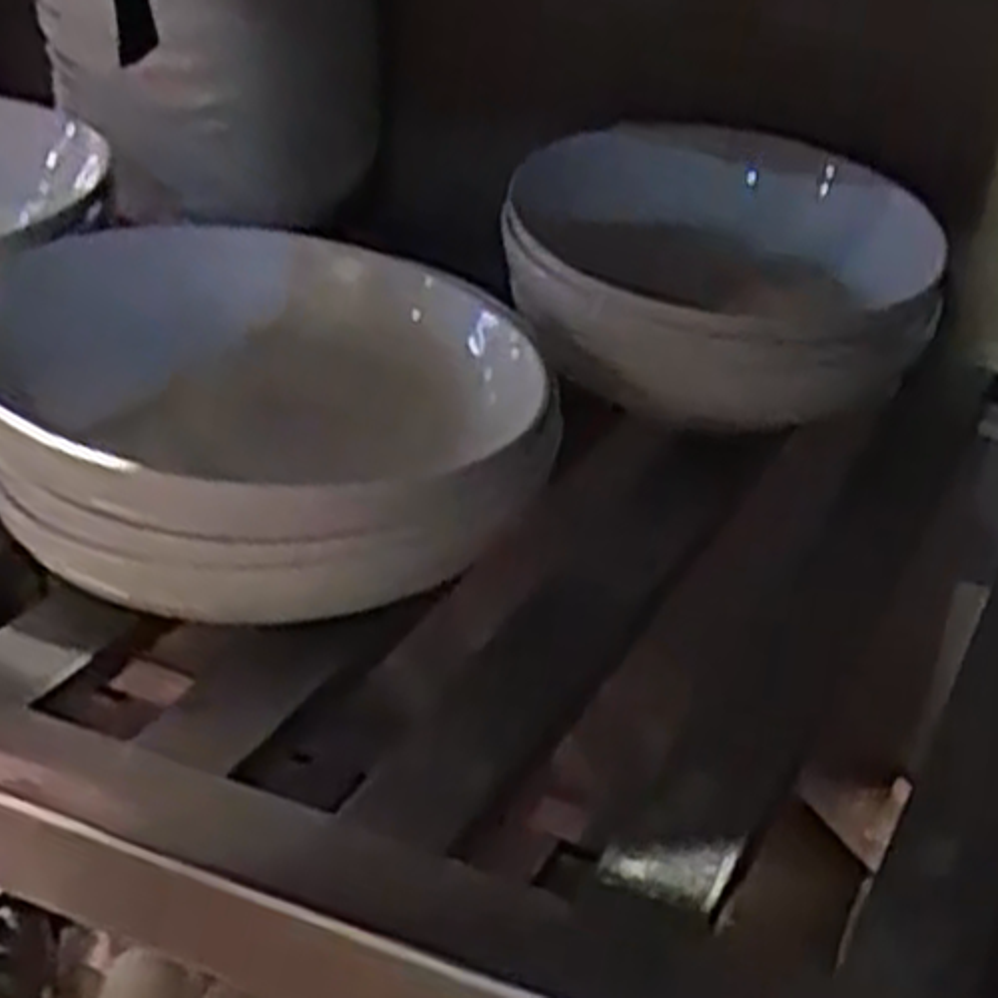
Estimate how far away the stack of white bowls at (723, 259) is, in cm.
70.8
